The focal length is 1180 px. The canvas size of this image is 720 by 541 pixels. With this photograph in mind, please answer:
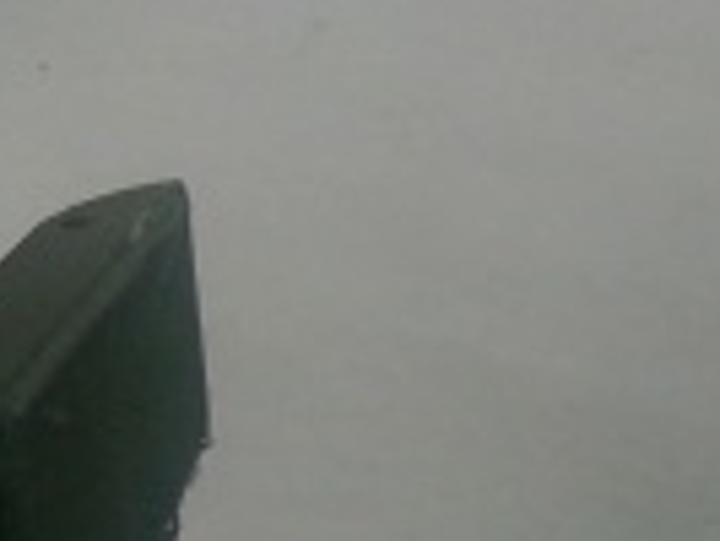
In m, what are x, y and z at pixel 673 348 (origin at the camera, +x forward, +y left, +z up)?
(0.150, -0.041, -0.010)

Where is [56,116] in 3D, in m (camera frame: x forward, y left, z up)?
(0.184, 0.045, 0.023)

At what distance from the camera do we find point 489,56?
17.8cm

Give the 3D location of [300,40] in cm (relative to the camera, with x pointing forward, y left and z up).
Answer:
(18.4, 0.9, 3.6)

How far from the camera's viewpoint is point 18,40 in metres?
0.192

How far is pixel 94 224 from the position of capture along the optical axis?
9.6 cm

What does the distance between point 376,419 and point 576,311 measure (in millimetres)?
30

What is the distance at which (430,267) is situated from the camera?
6.36 inches

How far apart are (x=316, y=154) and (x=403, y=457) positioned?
0.160 ft

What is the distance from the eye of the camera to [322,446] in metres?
0.151

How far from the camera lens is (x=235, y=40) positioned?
18.6 cm

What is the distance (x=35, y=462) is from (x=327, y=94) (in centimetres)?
11.3

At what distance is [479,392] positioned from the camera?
0.151 meters

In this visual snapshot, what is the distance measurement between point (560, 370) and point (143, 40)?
0.281ft

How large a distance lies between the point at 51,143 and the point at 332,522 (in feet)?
0.243

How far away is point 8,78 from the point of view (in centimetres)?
18.9

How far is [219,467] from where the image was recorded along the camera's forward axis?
15.2 centimetres
